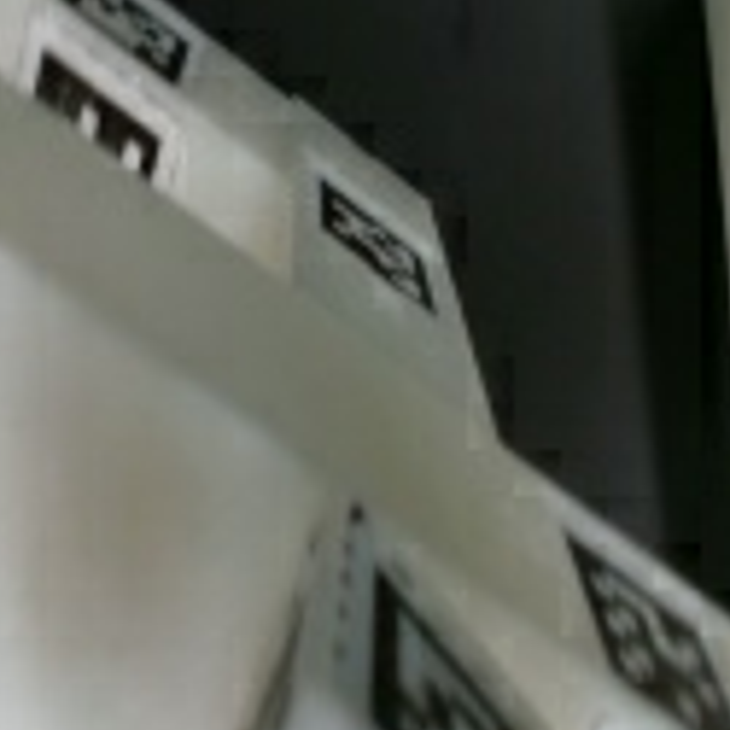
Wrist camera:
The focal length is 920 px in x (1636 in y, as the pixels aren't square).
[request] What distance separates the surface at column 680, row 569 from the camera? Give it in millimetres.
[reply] Its depth is about 206 millimetres.
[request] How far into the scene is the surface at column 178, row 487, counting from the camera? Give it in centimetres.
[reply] About 8.6 centimetres from the camera.
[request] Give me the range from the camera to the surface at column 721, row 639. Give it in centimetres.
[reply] The surface at column 721, row 639 sits about 12.1 centimetres away.
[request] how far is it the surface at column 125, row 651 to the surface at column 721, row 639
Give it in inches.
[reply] The distance is about 3.0 inches.
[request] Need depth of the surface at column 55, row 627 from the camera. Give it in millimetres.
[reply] I'd estimate 88 millimetres.
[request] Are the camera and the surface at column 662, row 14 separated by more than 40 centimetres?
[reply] no
